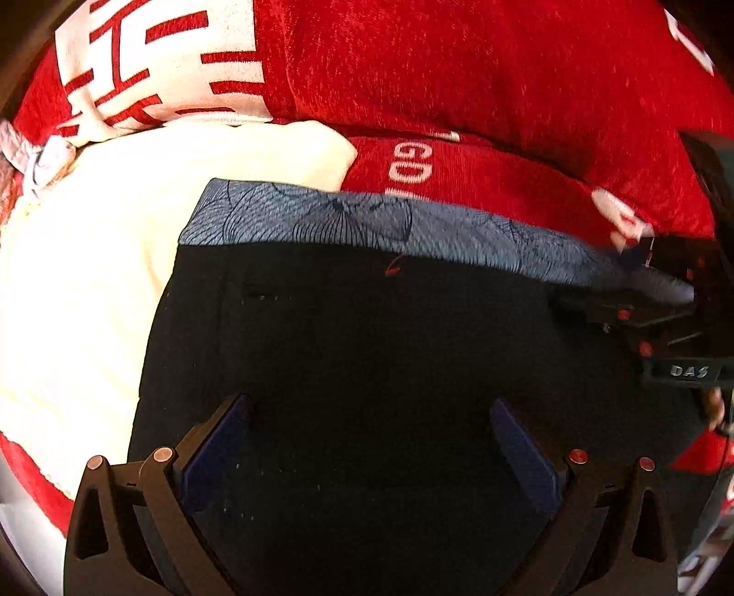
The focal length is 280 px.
The blue-grey patterned waistband at (344,223) is at a depth of 159 mm.
Relative to the camera, pixel (387,323) sits at a depth of 140 mm.
The distance from the camera to pixel (278,360) is 134 mm.
The camera sees pixel (415,411) at a depth of 124 mm.
